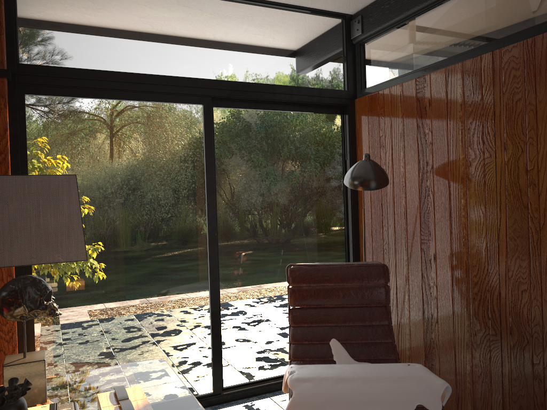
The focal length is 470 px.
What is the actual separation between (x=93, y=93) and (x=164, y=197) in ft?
2.32

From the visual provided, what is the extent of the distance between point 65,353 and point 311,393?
150cm

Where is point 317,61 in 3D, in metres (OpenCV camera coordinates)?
(0.30, -1.00, 3.30)

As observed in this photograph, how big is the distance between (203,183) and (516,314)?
1860 mm

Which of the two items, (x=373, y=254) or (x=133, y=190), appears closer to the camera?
(x=133, y=190)

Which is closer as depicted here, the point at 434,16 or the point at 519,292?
the point at 519,292

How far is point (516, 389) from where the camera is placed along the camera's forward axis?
2.31m

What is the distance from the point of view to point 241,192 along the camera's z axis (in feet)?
10.2

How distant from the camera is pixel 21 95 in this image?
250 cm

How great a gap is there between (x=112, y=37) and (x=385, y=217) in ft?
6.61

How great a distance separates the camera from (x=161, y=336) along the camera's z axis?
282 cm

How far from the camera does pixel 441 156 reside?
2.69 meters

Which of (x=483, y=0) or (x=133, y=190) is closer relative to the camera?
(x=483, y=0)

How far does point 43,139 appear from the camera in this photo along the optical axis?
255 centimetres

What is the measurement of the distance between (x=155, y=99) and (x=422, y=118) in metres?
1.59

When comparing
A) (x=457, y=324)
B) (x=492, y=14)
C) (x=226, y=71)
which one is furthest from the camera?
(x=226, y=71)

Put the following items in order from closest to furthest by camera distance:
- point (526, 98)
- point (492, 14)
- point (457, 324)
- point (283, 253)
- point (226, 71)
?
point (526, 98) → point (492, 14) → point (457, 324) → point (226, 71) → point (283, 253)

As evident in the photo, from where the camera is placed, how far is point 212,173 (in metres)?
2.96

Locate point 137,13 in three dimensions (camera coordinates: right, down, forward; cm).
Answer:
(-80, -112, 277)

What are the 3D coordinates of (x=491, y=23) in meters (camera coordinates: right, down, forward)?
(1.11, -0.92, 2.40)

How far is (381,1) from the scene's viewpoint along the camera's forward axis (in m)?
3.10

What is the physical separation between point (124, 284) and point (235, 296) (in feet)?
2.34

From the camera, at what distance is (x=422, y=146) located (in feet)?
9.26
